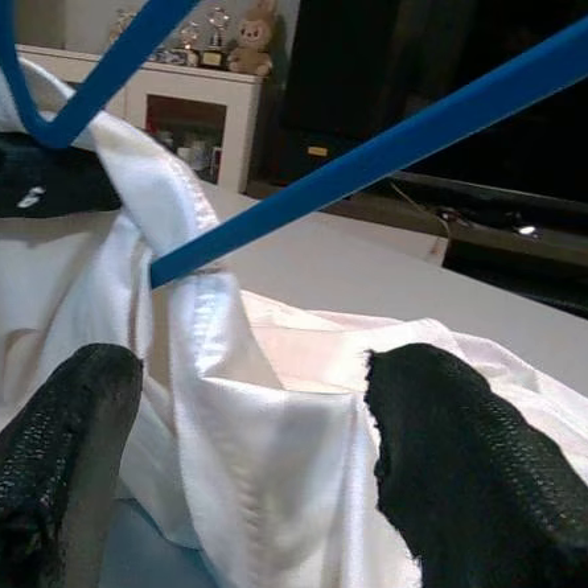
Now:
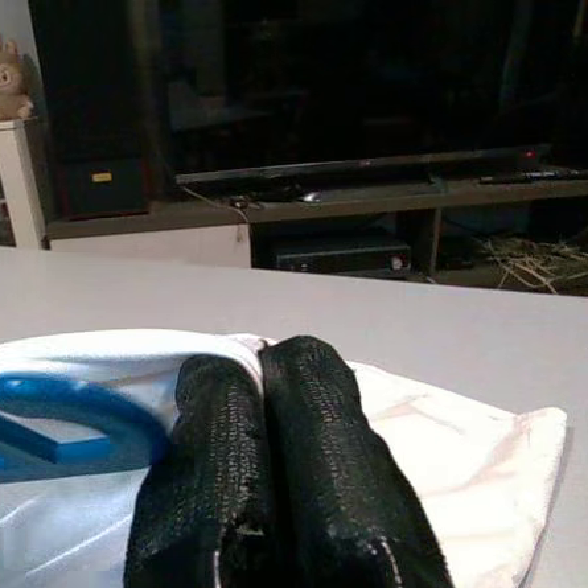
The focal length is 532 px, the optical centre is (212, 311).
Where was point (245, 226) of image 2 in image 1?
[444, 240]
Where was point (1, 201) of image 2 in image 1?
[216, 148]
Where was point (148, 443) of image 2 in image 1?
on the gripper
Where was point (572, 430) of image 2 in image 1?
out of view
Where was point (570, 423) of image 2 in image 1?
out of view
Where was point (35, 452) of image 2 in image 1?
on the gripper
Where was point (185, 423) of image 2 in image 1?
on the gripper
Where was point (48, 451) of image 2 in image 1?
on the gripper
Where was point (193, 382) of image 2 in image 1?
on the gripper
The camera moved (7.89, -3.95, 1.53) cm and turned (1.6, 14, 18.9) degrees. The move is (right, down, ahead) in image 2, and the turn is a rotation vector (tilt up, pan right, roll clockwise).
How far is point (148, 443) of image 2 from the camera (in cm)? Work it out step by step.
Match in image 1: it moves with the camera, so can't triangulate
Estimated depth ~ 7.3 cm
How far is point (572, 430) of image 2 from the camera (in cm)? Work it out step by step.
Match in image 1: out of view, so can't triangulate
Estimated depth ~ 34.9 cm
